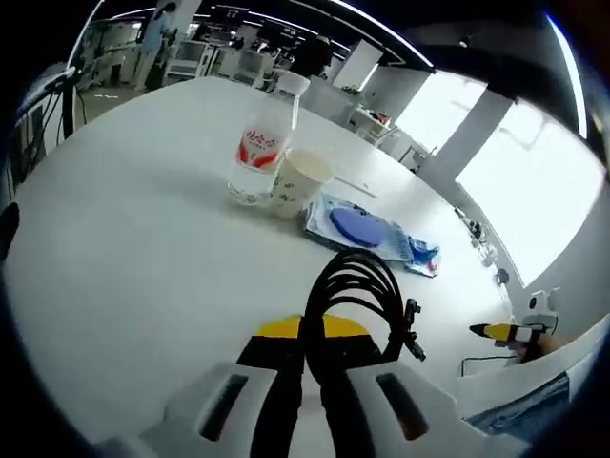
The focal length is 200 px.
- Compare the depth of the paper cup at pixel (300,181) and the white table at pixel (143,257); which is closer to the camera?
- the white table
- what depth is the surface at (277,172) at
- 9.9 inches
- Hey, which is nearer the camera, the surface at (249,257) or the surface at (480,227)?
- the surface at (249,257)
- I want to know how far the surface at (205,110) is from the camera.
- 15.9 inches
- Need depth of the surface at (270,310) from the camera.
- 7.4 inches
